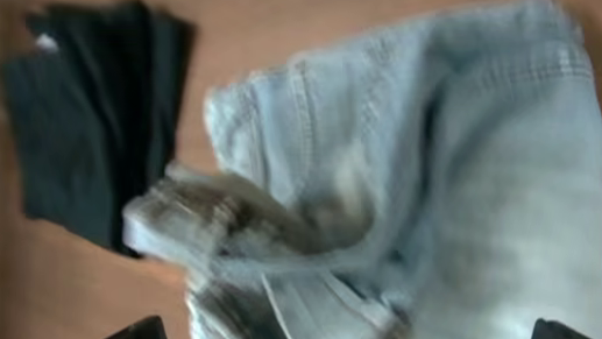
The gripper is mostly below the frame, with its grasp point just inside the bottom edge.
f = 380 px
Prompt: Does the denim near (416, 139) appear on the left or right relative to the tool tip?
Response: Pretty sure it's right.

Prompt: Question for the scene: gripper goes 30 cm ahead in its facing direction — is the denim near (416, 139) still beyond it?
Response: No.

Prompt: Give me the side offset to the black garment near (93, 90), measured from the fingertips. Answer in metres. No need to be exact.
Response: For the black garment near (93, 90): 0.26 m to the left.

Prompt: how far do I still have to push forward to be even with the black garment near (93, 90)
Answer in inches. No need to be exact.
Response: It's 12 in.

